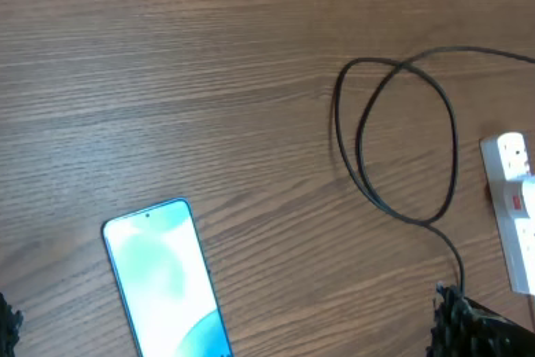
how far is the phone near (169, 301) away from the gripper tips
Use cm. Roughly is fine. 29 centimeters
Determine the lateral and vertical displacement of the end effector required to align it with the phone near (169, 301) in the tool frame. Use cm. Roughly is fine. left by 5 centimeters; down by 20 centimeters
